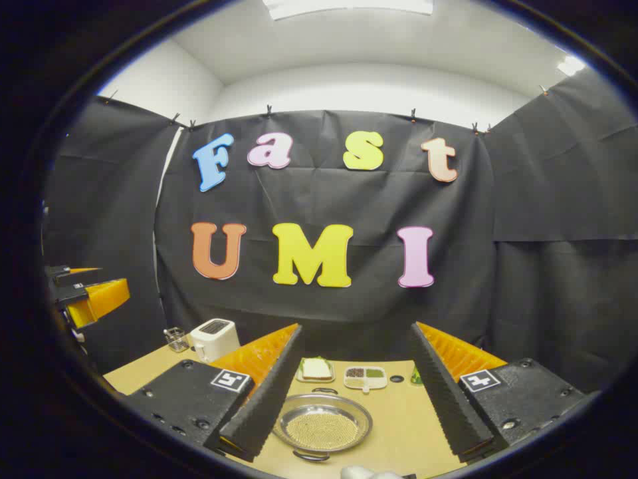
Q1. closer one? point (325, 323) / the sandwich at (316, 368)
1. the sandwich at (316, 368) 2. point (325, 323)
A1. 1.

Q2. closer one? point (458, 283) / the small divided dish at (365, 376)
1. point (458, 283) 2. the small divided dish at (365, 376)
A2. 2.

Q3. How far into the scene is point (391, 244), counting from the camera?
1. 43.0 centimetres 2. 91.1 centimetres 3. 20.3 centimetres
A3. 2.

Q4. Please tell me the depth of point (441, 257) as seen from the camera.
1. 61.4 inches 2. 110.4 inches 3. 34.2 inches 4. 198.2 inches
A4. 3.

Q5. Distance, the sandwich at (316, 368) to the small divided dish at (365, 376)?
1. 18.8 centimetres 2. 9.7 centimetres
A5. 1.

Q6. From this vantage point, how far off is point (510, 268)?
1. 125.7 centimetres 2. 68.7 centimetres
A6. 2.

